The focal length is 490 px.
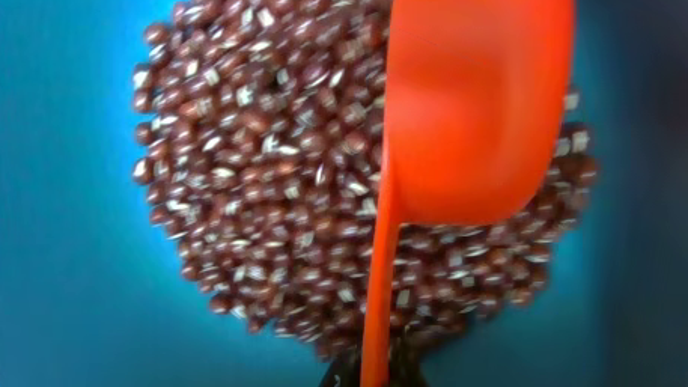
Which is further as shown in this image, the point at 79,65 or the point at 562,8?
the point at 79,65

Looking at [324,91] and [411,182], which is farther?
[324,91]

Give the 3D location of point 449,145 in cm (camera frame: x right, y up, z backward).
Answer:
(1.9, 0.9, -8.8)

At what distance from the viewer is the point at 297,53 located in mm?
133

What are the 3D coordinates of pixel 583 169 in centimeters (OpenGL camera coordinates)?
(6.3, 0.6, -12.3)

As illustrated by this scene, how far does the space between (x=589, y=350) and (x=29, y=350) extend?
0.132 metres

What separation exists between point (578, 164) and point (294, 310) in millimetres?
92

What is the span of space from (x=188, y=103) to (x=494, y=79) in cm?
9.3

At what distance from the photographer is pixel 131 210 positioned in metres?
0.156

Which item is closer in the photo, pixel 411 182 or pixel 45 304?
pixel 411 182

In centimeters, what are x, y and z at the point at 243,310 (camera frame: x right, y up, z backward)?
(-3.2, -3.7, -15.8)

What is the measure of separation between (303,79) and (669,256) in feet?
0.320

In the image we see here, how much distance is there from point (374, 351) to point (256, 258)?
72 mm

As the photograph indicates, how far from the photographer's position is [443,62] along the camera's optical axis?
0.282 feet

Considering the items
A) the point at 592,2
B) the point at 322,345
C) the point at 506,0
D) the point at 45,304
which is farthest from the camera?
the point at 322,345

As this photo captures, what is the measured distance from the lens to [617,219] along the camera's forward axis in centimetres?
11.4

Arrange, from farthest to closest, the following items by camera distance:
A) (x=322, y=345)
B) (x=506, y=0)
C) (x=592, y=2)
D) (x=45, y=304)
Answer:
(x=322, y=345) > (x=45, y=304) > (x=592, y=2) > (x=506, y=0)

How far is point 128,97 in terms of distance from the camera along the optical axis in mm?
151

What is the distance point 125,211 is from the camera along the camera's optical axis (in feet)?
0.506

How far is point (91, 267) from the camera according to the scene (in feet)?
0.466

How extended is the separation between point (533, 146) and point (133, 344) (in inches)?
4.66

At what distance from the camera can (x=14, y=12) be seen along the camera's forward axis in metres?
0.118

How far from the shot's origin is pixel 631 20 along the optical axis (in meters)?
0.098
